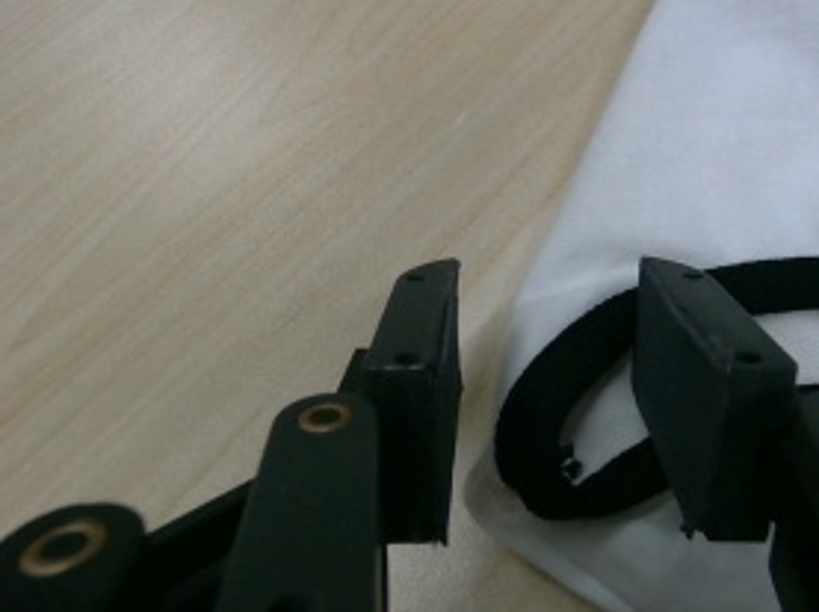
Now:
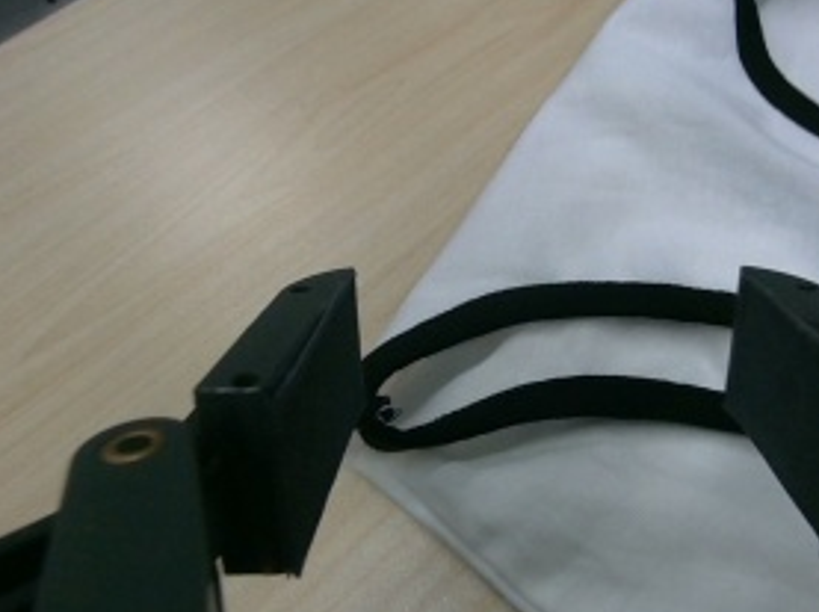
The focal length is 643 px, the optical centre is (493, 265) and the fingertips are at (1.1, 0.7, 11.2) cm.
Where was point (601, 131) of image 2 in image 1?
[748, 34]
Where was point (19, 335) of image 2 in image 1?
[1, 319]
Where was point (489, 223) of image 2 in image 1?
[617, 181]
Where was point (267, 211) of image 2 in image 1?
[297, 140]
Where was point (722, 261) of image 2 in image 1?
out of view
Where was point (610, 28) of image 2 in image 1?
out of view
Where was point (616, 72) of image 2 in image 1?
out of view
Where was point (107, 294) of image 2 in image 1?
[106, 260]
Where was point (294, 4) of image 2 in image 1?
out of view
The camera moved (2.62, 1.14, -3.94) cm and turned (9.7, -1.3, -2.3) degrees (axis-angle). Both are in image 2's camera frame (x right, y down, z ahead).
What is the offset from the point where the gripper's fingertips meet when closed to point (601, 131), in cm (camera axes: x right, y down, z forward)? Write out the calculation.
Match in image 1: (748, 34)
Lens distortion: small
With the camera's turn undone = (748, 34) rotated by (-9.7, 1.3, 2.3) degrees = (760, 160)
Shift in x = 760 − 601 = 159 px
Pixels from centre = 760 − 493 = 267 px
Depth = (focal length × move right − pixels from centre × move ahead) ÷ shift = (643 × 2.62 − 267 × (-3.94)) ÷ 159 = (1684.66 − (-1051.98)) ÷ 159 = 2736.64 ÷ 159 = 17.2 cm
Right of the camera = (x − centre x) × depth ÷ focal length = (601 − 493) × 17.2 ÷ 643 = 2.9 cm
Down from the camera = (y − centre y) × depth ÷ focal length = (131 − 265) × 17.2 ÷ 643 = -3.6 cm
Offset = (right, down, depth) − fingertips = (2.9, -3.6, 17.2) − (1.1, 0.7, 11.2) = (1.8, -4.3, 6.0) cm
Between the fingers? no
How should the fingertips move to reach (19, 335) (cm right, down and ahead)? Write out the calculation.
Match in image 1: (1, 319)
Lens distortion: small
With the camera's turn undone = (1, 319) rotated by (-9.7, 1.3, 2.3) degrees = (7, 409)
Shift in y = 409 − 335 = 74 px
Pixels from centre = 409 − 265 = 144 px
Depth = (focal length × move down − pixels from centre × move ahead) ÷ shift = (643 × 1.14 − 144 × (-3.94)) ÷ 74 = (733.02 − (-567.36)) ÷ 74 = 1300.38 ÷ 74 = 17.6 cm
Right of the camera ≈ -13.2 cm
Down from the camera ≈ 2.0 cm
Offset = (right, down, depth) − fingertips = (-13.2, 2.0, 17.6) − (1.1, 0.7, 11.2) = (-14.3, 1.3, 6.4) cm
Between the fingers? no
